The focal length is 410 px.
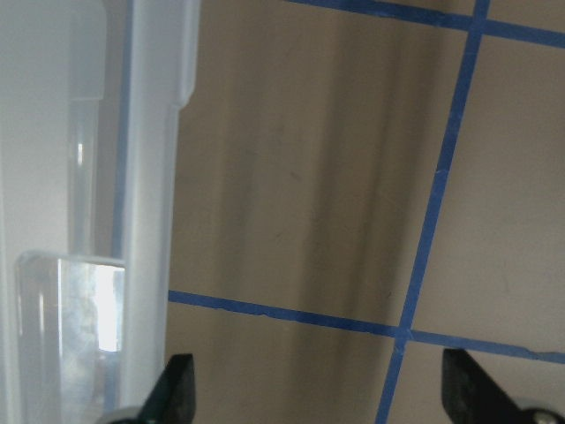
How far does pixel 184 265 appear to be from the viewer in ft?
1.091

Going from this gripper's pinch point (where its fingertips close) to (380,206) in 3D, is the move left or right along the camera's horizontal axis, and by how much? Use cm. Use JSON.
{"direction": "right", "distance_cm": 6.3}

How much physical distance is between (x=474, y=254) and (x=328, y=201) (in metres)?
0.123

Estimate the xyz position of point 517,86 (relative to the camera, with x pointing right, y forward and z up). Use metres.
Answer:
(0.168, 0.294, 0.091)

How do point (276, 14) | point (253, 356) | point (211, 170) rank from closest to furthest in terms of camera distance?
point (276, 14)
point (211, 170)
point (253, 356)

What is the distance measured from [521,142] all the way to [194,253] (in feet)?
0.862

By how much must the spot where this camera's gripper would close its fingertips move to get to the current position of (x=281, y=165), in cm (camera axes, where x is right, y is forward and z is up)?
(-1.4, 15.2, 9.3)

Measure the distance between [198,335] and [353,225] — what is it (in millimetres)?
159

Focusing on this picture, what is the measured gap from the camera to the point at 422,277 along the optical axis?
330 mm

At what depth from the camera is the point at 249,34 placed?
0.957ft

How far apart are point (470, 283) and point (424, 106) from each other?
0.479ft

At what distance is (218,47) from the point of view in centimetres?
29.4

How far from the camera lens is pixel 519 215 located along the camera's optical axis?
0.316 m

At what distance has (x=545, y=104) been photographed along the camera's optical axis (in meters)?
0.297

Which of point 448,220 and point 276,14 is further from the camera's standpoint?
point 448,220

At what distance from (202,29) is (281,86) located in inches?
2.67

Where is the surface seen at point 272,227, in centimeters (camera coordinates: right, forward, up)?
(-0.9, 32.4, -1.2)

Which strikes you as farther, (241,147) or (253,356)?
(253,356)

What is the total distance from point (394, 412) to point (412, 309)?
0.321 feet

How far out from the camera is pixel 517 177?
0.309 metres

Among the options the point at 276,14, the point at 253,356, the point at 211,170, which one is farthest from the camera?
the point at 253,356

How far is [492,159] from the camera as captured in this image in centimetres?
30.7

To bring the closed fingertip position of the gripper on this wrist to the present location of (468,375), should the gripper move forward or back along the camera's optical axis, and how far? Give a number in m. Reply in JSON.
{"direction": "back", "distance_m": 0.036}

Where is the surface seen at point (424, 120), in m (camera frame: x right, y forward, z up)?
(0.103, 0.302, 0.067)

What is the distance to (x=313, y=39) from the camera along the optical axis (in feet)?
0.956

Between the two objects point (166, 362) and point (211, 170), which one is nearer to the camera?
point (211, 170)

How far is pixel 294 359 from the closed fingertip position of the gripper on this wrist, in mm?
202
